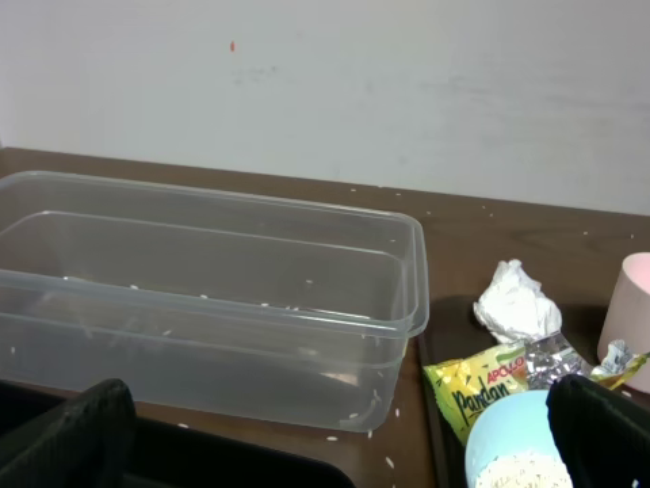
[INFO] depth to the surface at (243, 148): 62.7 centimetres
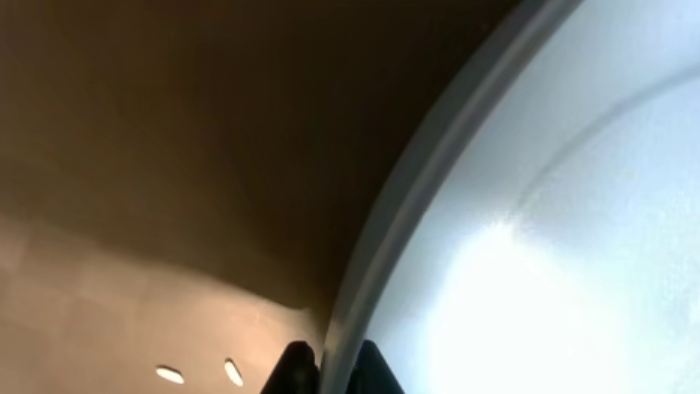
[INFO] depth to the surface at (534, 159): 9.5 centimetres
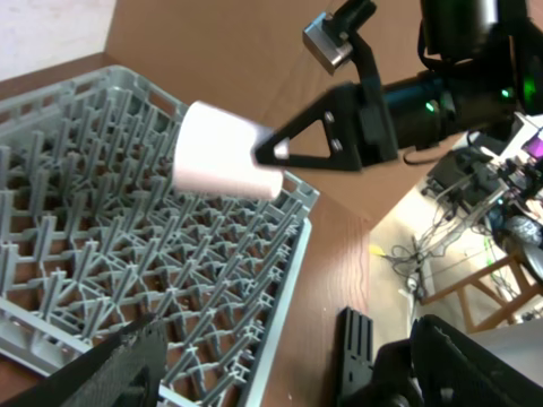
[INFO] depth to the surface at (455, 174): 323.8 centimetres
